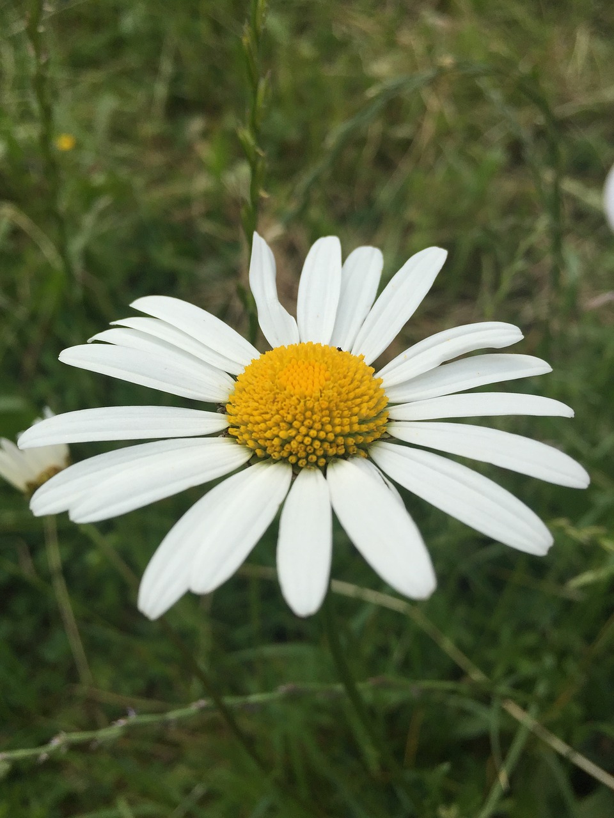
How wide is the yellow disc florets located at 307,404, so I know how far to open the claw (centimeters)?
1.5
Estimate depth: the white petal located at 123,461. Give it in centimeters.
9.5
The white petal located at 123,461 — real length (centimeters)?
2.0
How far away from the viewer does the flower stem located at 361,710 sit (centimeters)?
10.2
